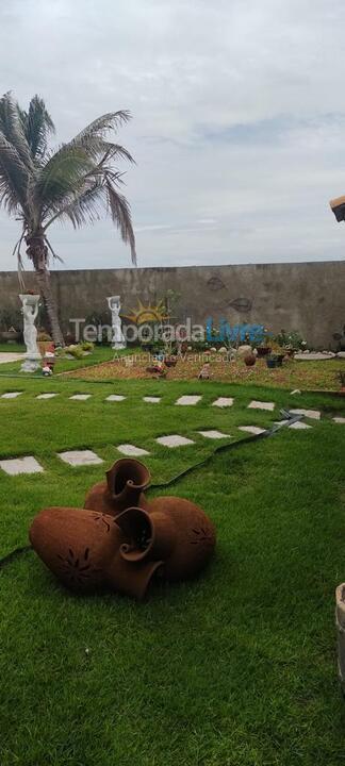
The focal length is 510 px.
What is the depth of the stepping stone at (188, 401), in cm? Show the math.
Endpoints: (176, 400), (201, 399)
Real size ≈ 29.7 cm
Size in pixels = sqrt((201 - 176)^2 + (400 - 399)^2) = 25 px
Distance = focal length * real size / size in pixels = 510 * 29.7 / 25 = 605.9 cm
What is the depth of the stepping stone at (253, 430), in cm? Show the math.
Endpoints: (238, 427), (263, 431)
Real size ≈ 24.4 cm
Size in pixels = sqrt((263 - 238)^2 + (431 - 427)^2) = 25 px
Distance = focal length * real size / size in pixels = 510 * 24.4 / 25 = 497.8 cm
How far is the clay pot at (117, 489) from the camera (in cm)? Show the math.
Endpoints: (85, 497), (144, 497)
Real size ≈ 28.5 cm
Size in pixels = 144 - 85 = 59 px
Distance = focal length * real size / size in pixels = 510 * 28.5 / 59 = 246.4 cm
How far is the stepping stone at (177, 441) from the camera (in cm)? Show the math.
Endpoints: (155, 441), (193, 443)
Real size ≈ 33.0 cm
Size in pixels = sqrt((193 - 155)^2 + (443 - 441)^2) = 38 px
Distance = focal length * real size / size in pixels = 510 * 33.0 / 38 = 442.9 cm
